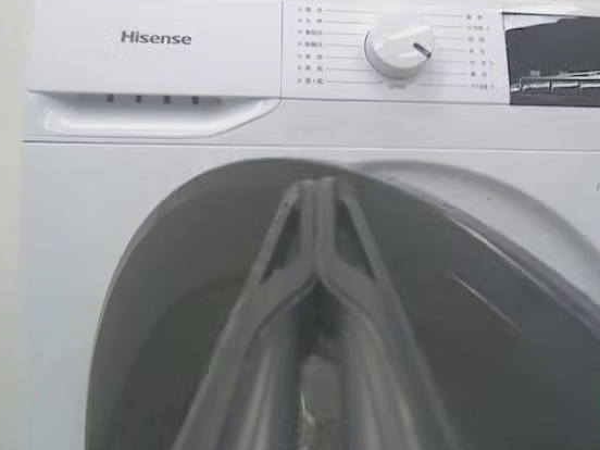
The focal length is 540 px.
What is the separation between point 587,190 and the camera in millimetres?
441

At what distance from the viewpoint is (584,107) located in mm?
442

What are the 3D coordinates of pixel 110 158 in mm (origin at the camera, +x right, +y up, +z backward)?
(-150, 54, -432)

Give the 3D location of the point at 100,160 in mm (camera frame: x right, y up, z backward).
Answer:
(-158, 52, -431)

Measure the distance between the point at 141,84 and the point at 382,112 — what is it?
0.20 m

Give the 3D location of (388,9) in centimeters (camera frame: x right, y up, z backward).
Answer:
(7.4, 18.1, -42.5)

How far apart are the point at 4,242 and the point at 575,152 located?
94.8 centimetres

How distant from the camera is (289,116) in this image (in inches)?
17.09

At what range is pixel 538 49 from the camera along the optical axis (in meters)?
0.44

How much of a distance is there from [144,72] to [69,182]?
0.10m

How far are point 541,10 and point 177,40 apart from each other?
31.9cm

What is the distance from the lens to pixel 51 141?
16.91 inches

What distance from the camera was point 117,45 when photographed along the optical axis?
0.43m

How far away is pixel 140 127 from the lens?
432mm

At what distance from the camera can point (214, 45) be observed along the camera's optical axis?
433 mm

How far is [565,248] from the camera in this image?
18.08 inches

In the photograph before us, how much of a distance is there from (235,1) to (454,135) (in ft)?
0.71
